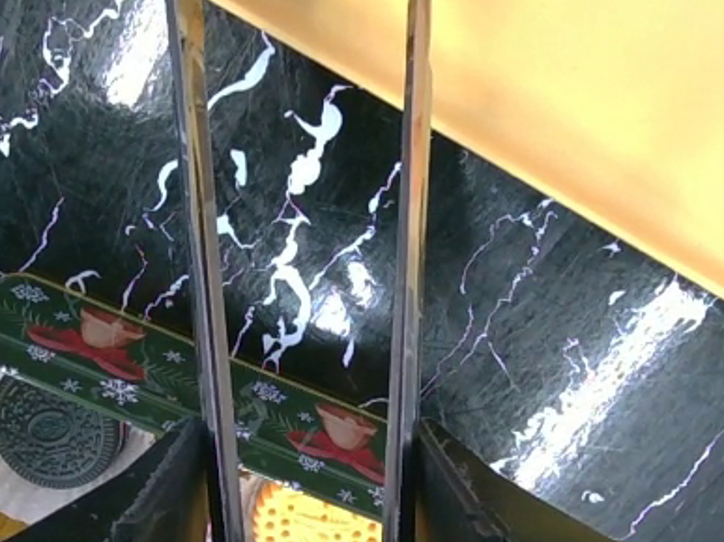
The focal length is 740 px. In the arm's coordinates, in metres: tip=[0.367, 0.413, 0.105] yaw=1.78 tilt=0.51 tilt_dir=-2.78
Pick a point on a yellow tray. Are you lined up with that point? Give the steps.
Yellow tray: pixel (646, 66)
Going straight down, the gripper lands at: (336, 293)
Error right in the picture: about 0.085 m
Error up in the picture: about 0.068 m
Picture right, in the arm's axes = (cos(yaw), sin(yaw)) = (cos(1.78), sin(1.78)) = (-0.208, 0.978)
Picture up, in the arm's axes = (-sin(yaw), cos(yaw)) = (-0.978, -0.208)
Move = error right * picture right + error up * picture up = 0.085 * (-0.208, 0.978) + 0.068 * (-0.978, -0.208) = (-0.084, 0.069) m
Target = tip + move = (0.367, 0.413) + (-0.084, 0.069) = (0.283, 0.482) m
Length of the move = sqrt((-0.084)^2 + 0.069^2) = 0.109 m
Lined up (within 0.02 m)? 0.109 >= 0.02, so no
